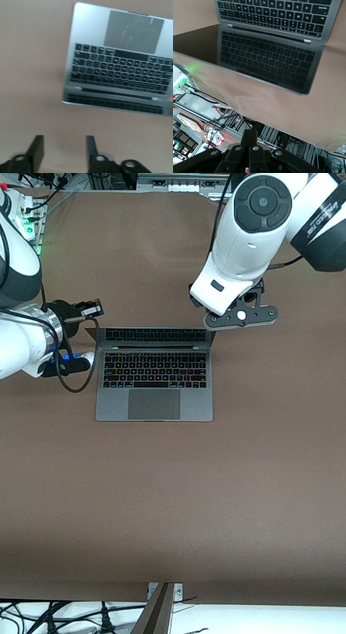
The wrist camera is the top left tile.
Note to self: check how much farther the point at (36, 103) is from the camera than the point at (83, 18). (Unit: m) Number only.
0.069

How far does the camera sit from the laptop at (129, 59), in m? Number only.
0.430

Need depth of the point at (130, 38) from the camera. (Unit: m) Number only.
0.412

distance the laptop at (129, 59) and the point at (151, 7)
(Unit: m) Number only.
0.132

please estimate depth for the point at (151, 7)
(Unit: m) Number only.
0.399

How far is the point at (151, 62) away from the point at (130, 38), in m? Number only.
0.087

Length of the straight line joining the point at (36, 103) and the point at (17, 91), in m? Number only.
0.062

